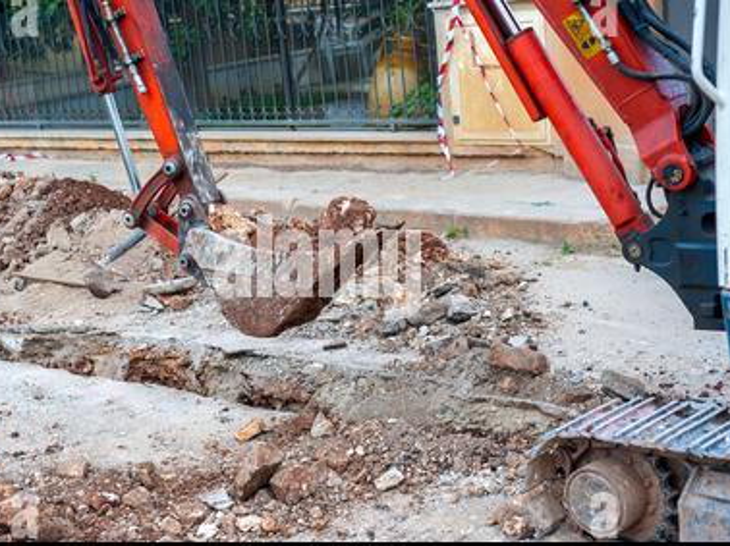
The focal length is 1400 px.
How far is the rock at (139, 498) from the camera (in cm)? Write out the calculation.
Edges: (121, 498), (153, 498)
True size: about 12.7 cm
Size in pixels = 153 - 121 = 32 px
Distance = focal length * true size / size in pixels = 1400 * 12.7 / 32 = 555.6 cm
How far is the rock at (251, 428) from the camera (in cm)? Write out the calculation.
Edges: (236, 440), (263, 421)
True size: about 15.1 cm
Size in pixels = sqrt((263 - 236)^2 + (440 - 421)^2) = 33 px
Distance = focal length * true size / size in pixels = 1400 * 15.1 / 33 = 640.6 cm
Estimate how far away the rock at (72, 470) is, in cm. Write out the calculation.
Edges: (55, 469), (89, 469)
True size: about 14.7 cm
Size in pixels = 89 - 55 = 34 px
Distance = focal length * true size / size in pixels = 1400 * 14.7 / 34 = 605.3 cm
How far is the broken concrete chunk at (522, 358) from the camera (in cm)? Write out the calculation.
Edges: (489, 354), (549, 365)
True size: about 27.4 cm
Size in pixels = sqrt((549 - 489)^2 + (365 - 354)^2) = 61 px
Distance = focal length * true size / size in pixels = 1400 * 27.4 / 61 = 628.9 cm
